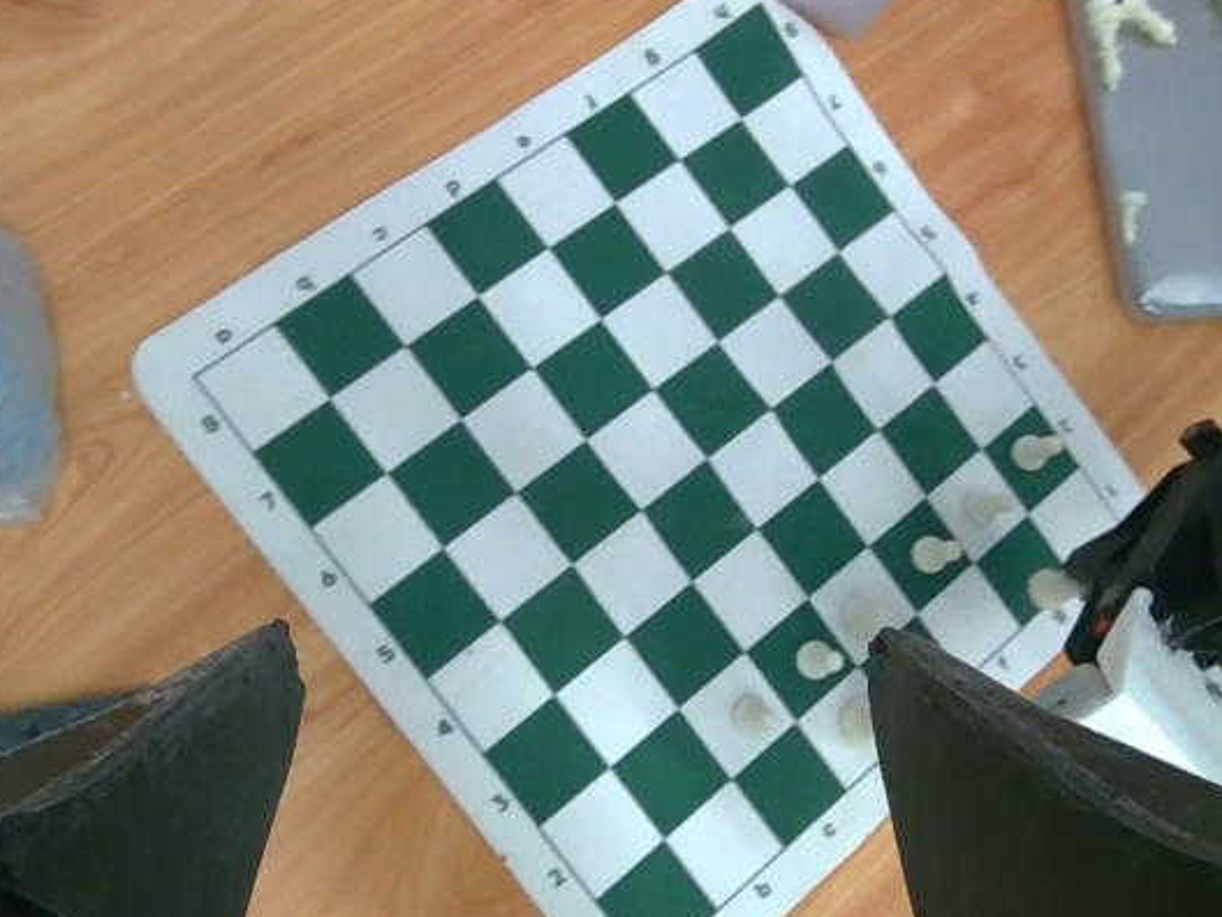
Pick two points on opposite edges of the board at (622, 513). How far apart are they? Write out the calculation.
Physical span ≈ 33.5 cm
Edge pixels: (379, 702), (969, 246)
Span in pixels = sqrt((969 - 379)^2 + (702 - 246)^2) = 746 px
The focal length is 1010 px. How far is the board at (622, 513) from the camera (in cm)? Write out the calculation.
Distance = focal length * physical span / span in pixels = 1010 * 33.5 / 746 = 45.4 cm
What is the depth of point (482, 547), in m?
0.403
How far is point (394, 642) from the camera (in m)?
0.391
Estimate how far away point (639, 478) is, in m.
0.420
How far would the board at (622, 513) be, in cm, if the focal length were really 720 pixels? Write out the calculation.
Distance = focal length * physical span / span in pixels = 720 * 33.5 / 746 = 32.3 cm
